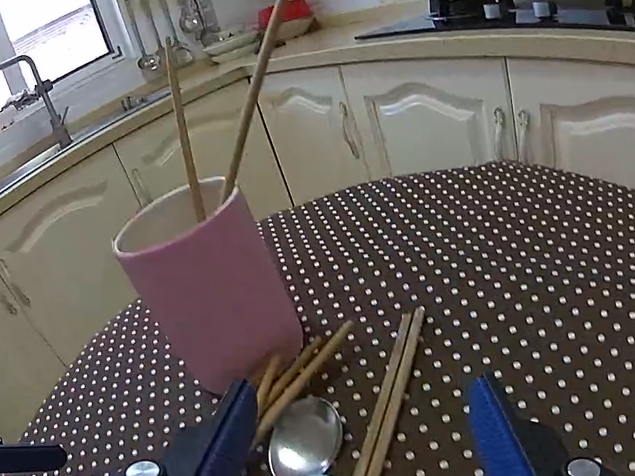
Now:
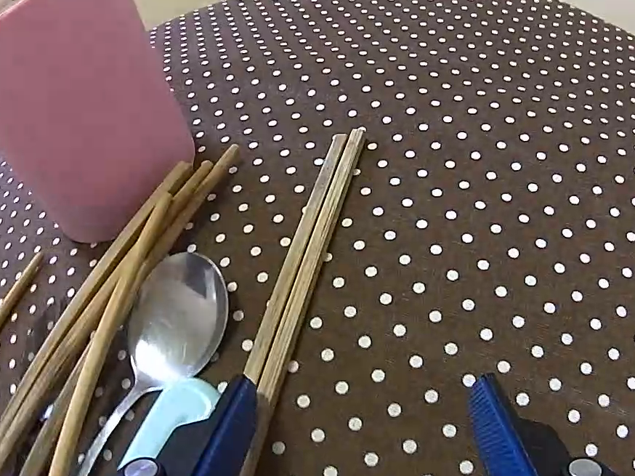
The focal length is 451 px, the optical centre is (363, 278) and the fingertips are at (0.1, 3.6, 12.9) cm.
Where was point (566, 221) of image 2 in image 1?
[590, 354]
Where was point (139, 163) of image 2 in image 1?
[259, 339]
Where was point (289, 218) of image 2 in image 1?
[378, 374]
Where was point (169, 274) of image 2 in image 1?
[298, 410]
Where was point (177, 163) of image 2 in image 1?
[293, 342]
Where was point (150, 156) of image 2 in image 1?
[267, 335]
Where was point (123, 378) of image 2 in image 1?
out of view
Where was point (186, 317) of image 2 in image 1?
[312, 436]
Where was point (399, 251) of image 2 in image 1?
[453, 388]
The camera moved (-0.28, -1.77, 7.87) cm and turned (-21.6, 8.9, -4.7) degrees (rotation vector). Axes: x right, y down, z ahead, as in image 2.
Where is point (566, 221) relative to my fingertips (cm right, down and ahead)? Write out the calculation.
Match in image 1: (590, 354)
Lens distortion: too large to triangulate
Estimated depth: about 17.2 cm
Right of the camera: about 8.4 cm
Down from the camera: about -2.4 cm
From the fingertips = (right, down, depth) - fingertips = (8.4, -2.4, 17.2) - (0.1, 3.6, 12.9) = (8.3, -6.0, 4.3) cm
Would closing now pinch that exact spot? no
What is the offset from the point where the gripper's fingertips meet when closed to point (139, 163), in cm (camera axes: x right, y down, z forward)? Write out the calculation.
Match in image 1: (259, 339)
Lens distortion: too large to triangulate
Estimated depth: about 16.4 cm
Right of the camera: about -9.2 cm
Down from the camera: about -4.7 cm
From the fingertips = (right, down, depth) - fingertips = (-9.2, -4.7, 16.4) - (0.1, 3.6, 12.9) = (-9.3, -8.3, 3.5) cm
Would closing now pinch that exact spot? no
